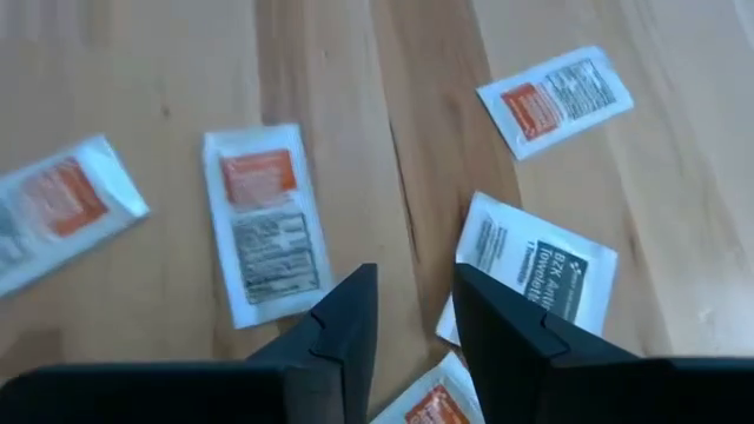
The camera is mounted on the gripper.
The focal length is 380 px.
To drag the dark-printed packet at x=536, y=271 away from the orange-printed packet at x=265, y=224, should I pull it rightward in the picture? Yes
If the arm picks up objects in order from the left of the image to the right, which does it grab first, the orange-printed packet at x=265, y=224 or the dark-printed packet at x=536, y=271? The orange-printed packet
